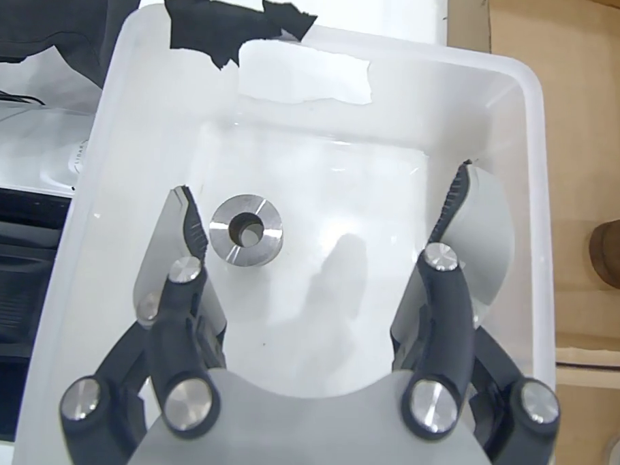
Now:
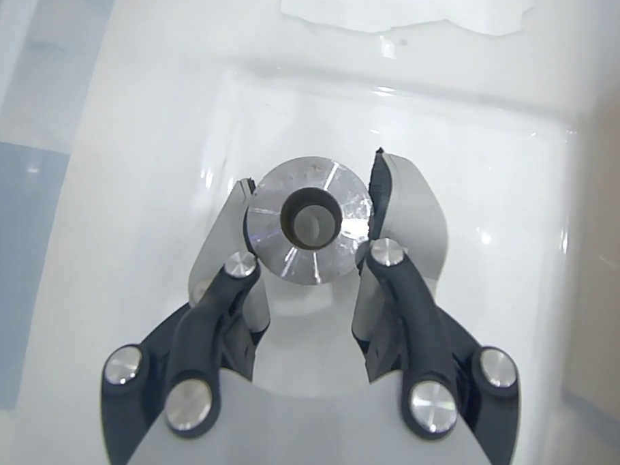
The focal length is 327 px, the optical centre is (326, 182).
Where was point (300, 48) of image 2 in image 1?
[249, 110]
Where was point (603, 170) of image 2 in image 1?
[443, 179]
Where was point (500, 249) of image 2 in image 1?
[385, 233]
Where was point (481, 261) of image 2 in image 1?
[373, 242]
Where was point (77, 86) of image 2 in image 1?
[128, 141]
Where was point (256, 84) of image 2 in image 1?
[220, 133]
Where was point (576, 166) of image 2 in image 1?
[431, 178]
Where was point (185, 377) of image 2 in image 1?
on the gripper
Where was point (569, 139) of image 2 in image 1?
[426, 161]
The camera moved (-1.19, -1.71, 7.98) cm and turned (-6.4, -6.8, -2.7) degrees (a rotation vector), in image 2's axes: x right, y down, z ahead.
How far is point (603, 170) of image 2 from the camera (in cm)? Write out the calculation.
Match in image 1: (443, 179)
Lens distortion: too large to triangulate
Estimated depth ~ 13.5 cm
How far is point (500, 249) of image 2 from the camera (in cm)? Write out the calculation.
Match in image 1: (385, 233)
Lens distortion: small
Corrected for the turn = (385, 233) rotated by (6.4, 6.8, 2.7) degrees = (424, 201)
Disparity in x = 424 - 500 = -76 px
Pixels from centre = 424 - 326 = 98 px
Depth = (focal length * move right - pixels from centre * move ahead) / disparity = (327 * (-1.19) - 98 * 7.98) / (-76) = (-389.13 - 782.04) / (-76) = -1171.17 / (-76) = 15.4 cm
